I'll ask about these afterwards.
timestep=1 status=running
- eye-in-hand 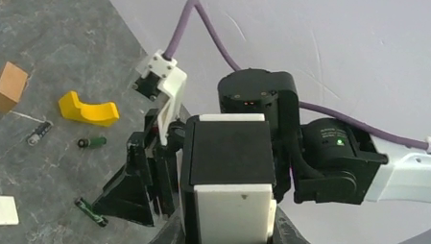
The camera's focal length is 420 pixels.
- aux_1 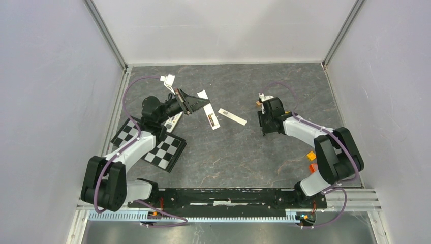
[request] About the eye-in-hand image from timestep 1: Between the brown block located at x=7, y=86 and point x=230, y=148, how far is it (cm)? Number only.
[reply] 40.3
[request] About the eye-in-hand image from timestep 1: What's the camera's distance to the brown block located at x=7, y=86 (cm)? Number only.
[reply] 44.4
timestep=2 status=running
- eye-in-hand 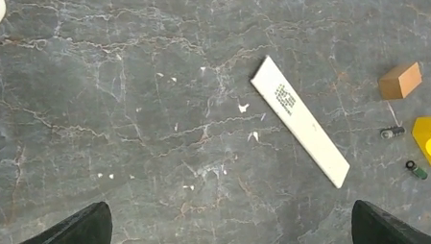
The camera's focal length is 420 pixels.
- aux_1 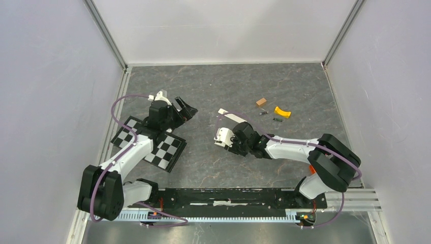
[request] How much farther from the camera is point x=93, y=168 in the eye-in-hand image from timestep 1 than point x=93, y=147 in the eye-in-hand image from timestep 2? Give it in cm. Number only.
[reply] 27.0
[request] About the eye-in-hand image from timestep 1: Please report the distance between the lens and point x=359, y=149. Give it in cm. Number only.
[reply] 38.8
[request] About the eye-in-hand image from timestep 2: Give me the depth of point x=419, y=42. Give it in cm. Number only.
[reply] 51.9
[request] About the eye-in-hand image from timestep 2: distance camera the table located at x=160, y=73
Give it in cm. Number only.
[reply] 27.7
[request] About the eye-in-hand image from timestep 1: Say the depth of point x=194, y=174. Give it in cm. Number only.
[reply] 10.2
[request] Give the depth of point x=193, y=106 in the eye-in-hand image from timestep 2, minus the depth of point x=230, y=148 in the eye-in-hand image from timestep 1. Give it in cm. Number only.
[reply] 18.4
